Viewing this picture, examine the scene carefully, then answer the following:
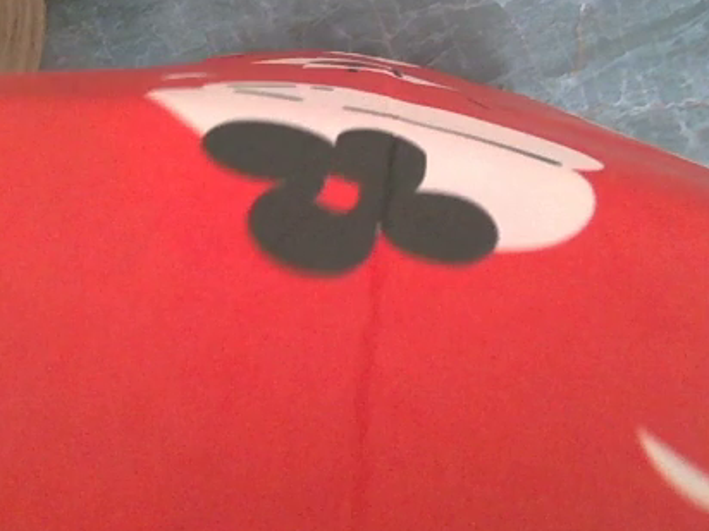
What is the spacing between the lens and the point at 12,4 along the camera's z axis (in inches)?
6.68

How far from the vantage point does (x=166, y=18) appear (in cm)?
24.0

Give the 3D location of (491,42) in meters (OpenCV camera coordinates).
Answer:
(0.050, -0.083, 0.249)

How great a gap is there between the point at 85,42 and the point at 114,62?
0.51 inches

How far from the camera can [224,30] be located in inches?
9.55

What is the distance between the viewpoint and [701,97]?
0.259m

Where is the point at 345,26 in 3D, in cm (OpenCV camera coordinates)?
(-0.3, -8.8, 24.5)

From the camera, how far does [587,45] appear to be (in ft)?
0.825

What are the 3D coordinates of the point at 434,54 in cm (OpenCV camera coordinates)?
(3.0, -7.9, 24.9)

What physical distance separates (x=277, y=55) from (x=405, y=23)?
0.159ft

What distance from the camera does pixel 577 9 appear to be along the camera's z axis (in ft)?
0.811

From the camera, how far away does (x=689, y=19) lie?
250 mm

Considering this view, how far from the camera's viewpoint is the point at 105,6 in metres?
0.238

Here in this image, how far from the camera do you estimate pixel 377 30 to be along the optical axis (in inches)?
9.66
